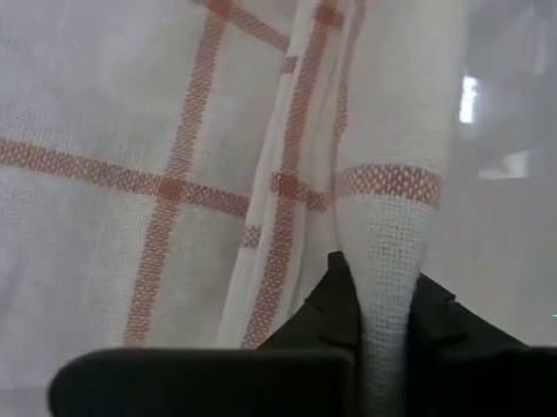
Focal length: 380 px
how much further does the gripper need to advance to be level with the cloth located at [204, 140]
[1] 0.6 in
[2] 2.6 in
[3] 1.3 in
3
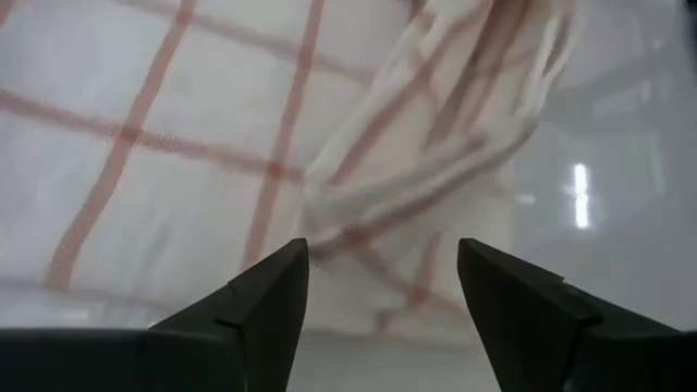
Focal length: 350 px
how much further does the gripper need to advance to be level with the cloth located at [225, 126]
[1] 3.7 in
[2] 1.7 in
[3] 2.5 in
3
